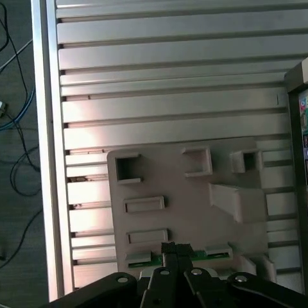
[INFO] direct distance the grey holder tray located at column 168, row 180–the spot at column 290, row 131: 18.8 cm.
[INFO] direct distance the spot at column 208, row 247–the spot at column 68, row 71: 32.7 cm.
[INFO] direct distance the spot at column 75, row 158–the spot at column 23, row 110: 102.1 cm.
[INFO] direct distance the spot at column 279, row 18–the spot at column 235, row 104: 15.2 cm.
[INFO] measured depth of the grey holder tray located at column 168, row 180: 36.3 cm.
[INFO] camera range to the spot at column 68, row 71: 38.2 cm.
